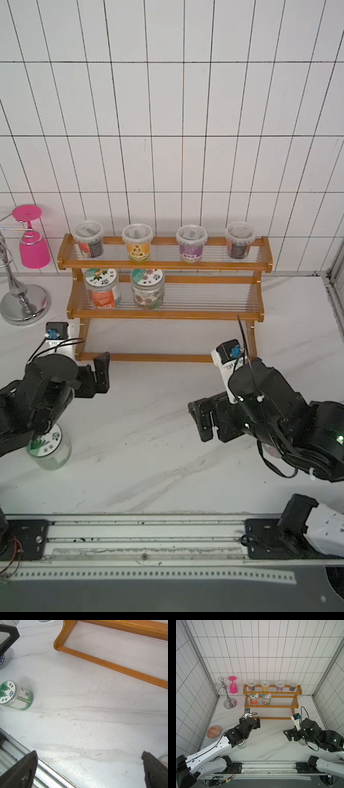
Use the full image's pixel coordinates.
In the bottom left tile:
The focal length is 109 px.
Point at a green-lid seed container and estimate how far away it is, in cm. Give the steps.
Location: (13, 695)
Opposite edges: (11, 707), (17, 685)
Apparent span = sqrt((17 - 11)**2 + (707 - 685)**2) = 23 px
True span ~ 7.3 cm
Distance = focal length * true span / apparent span = 109 * 7.3 / 23 = 34.6 cm
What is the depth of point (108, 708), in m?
0.36
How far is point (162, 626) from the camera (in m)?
0.24
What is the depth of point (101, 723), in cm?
35.4
